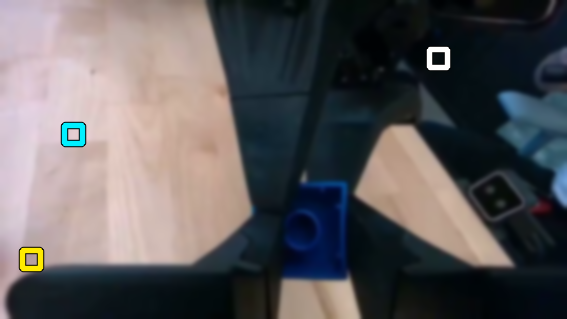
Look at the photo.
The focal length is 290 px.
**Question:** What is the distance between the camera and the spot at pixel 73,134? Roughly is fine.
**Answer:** 24 cm

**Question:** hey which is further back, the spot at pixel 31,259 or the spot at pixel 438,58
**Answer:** the spot at pixel 438,58

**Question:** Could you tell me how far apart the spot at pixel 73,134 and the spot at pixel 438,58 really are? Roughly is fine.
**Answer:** 241 cm

